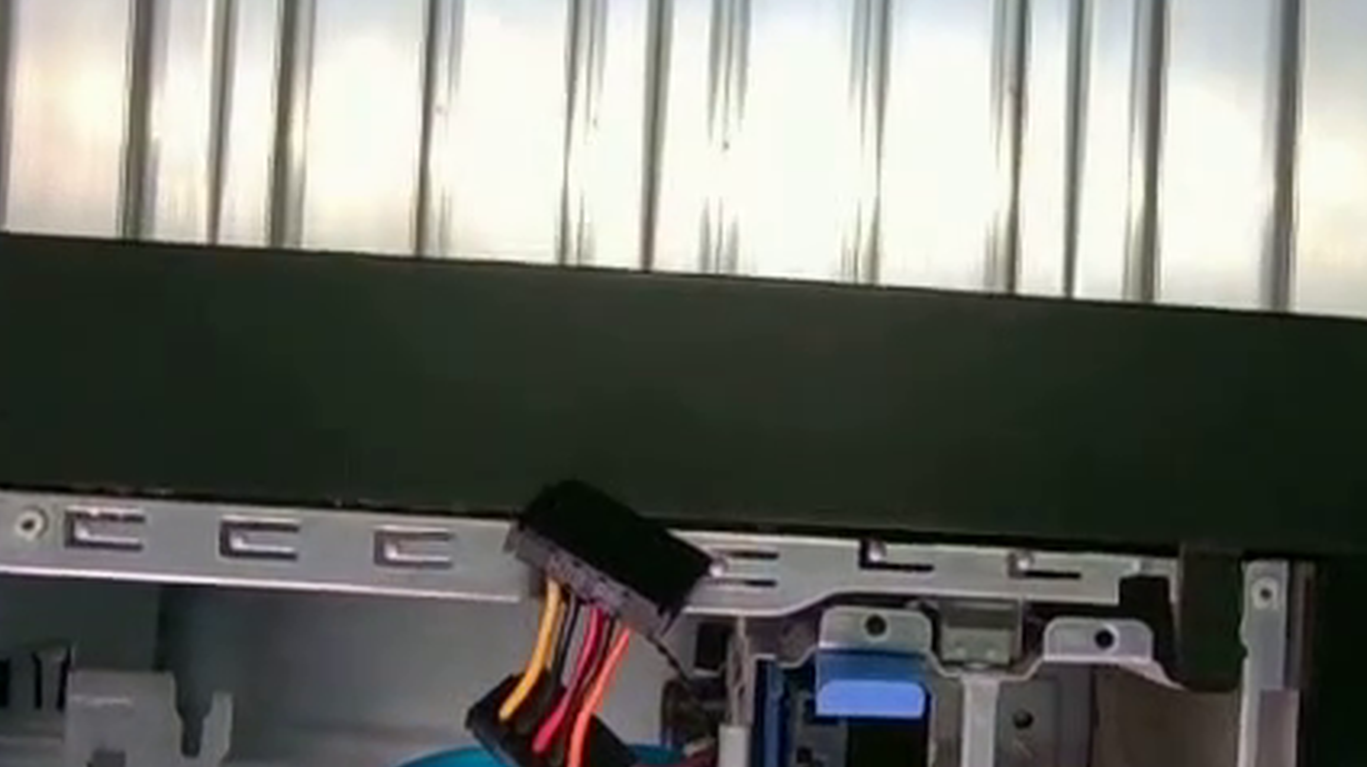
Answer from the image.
Point to a power connector. Answer: [598, 565]
